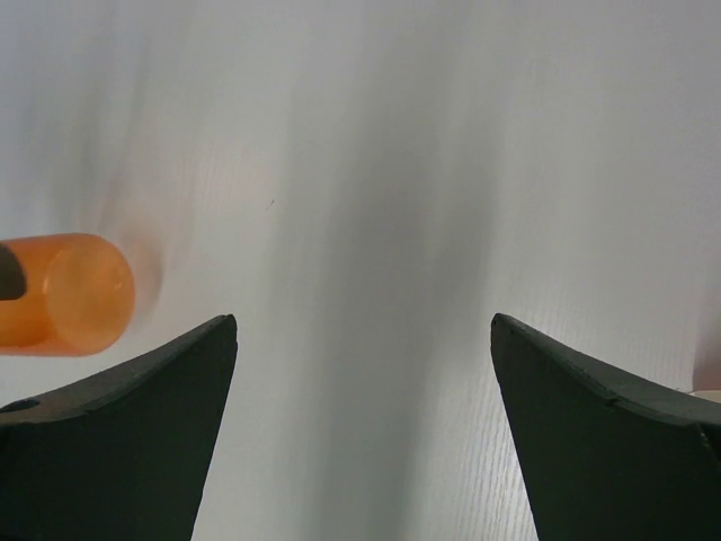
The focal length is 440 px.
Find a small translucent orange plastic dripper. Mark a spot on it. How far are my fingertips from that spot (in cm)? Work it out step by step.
Where the fingertips would meet: at (362, 323), depth ~ 14.9 cm
Small translucent orange plastic dripper: at (73, 310), depth ~ 26.6 cm
Forward = object depth - fingertip depth = 26.6 - 14.9 = 11.7 cm
Right of the fingertips ~ -17.7 cm
Down from the fingertips ~ 0.6 cm
Distance = sqrt(forward**2 + right**2 + down**2) = sqrt(11.7**2 + (-17.7)**2 + 0.6**2) = 21.2 cm
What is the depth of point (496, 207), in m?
0.312
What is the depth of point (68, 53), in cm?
40.4
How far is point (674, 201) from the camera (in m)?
0.288
